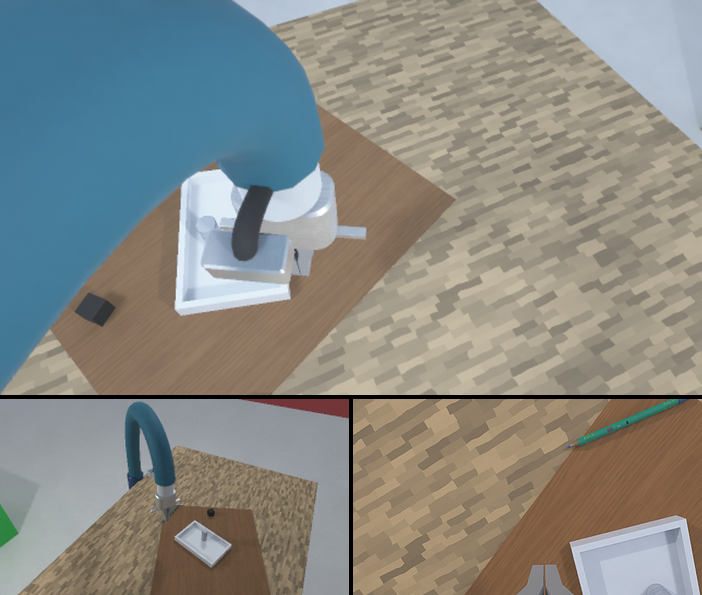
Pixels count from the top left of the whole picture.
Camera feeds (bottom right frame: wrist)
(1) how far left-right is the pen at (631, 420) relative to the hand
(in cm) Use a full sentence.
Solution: The off-center distance of the pen at (631, 420) from the gripper centerline is 9.4 cm to the right.
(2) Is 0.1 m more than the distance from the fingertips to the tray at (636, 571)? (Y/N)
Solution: N
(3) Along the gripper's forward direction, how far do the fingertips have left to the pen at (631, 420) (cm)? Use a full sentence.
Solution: Along the gripper's pointing direction, the pen at (631, 420) lies ahead of the fingertips by 11.6 cm.
